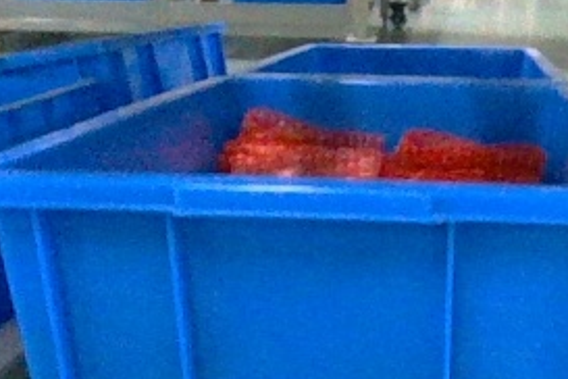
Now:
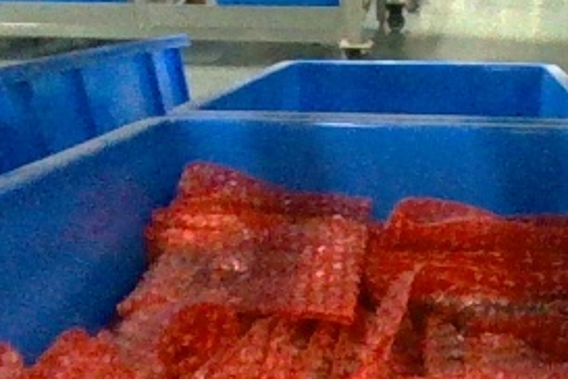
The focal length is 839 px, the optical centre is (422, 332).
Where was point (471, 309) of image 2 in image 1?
hidden
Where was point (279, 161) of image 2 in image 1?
[315, 109]
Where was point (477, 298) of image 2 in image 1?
hidden
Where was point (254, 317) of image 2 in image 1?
hidden
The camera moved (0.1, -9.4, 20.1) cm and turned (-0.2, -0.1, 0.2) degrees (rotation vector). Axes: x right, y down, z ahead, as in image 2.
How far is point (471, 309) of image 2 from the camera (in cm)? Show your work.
Match in image 1: hidden, so can't triangulate
Depth by eye ≈ 50.5 cm
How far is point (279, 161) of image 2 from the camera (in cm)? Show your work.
Match in image 1: (315, 109)
Lens distortion: small
Without the rotation = (315, 109) rotated by (0.2, 0.1, -0.2) degrees = (316, 106)
Parallax in y = 106 − 161 = -55 px
Pixels from centre = 106 − 332 = -226 px
Depth = (focal length × move down − pixels from centre × move ahead) ÷ parallax = (839 × (-9.4) − (-226) × 20.1) ÷ (-55) = (-7886.6 − (-4542.6)) ÷ (-55) = -3344 ÷ (-55) = 60.8 cm
